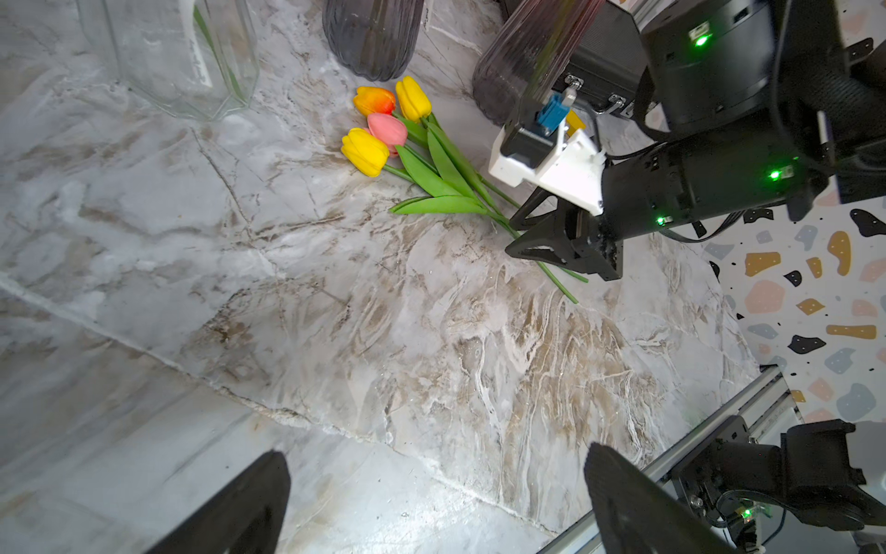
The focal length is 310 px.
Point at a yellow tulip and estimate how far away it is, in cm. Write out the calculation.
Position in the image: (367, 153)
Edges: (354, 164), (374, 137)
Apparent size = sqrt((374 - 354)**2 + (164 - 137)**2) = 34 px
Actual size ~ 3.1 cm
Distance = focal length * actual size / apparent size = 310 * 3.1 / 34 = 28.3 cm
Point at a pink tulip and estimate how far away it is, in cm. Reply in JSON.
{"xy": [386, 128], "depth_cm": 30.4}
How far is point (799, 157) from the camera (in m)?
0.17
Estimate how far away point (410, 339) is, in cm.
28.9
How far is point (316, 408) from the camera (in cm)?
24.0
